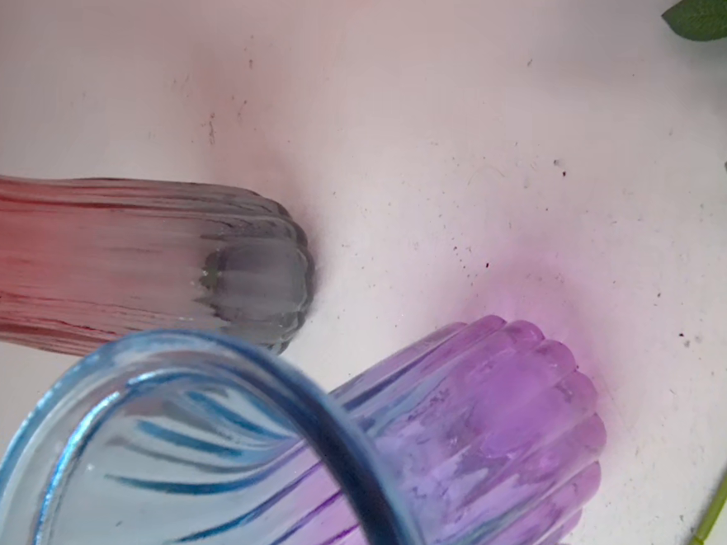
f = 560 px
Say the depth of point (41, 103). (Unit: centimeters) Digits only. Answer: 50.2
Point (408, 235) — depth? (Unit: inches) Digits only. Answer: 12.8
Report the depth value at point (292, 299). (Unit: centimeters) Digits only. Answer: 33.6
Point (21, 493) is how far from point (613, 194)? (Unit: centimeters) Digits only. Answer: 25.5
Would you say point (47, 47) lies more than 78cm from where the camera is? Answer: No
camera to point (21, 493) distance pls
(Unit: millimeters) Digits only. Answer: 121
